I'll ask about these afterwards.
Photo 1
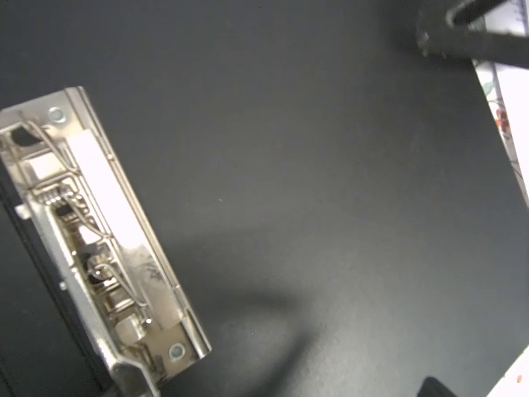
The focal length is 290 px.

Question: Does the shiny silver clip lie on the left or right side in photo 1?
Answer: Left

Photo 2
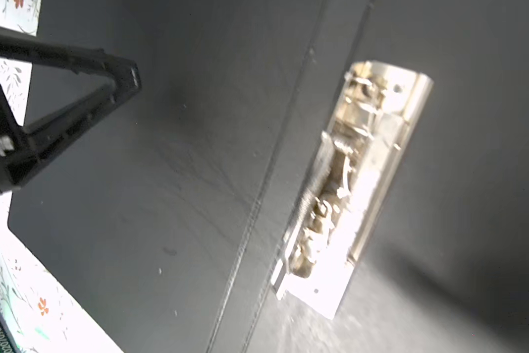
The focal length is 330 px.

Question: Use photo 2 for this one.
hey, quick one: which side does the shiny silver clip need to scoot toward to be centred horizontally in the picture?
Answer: Left

